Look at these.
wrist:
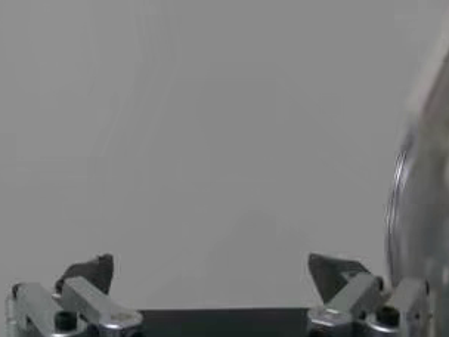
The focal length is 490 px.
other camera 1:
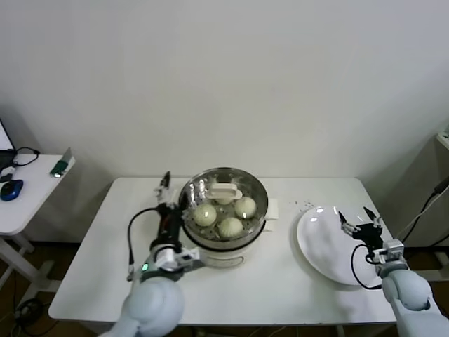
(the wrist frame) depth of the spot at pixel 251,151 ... 516 mm
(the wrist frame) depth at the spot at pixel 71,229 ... 527 mm
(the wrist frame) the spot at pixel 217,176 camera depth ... 518 mm
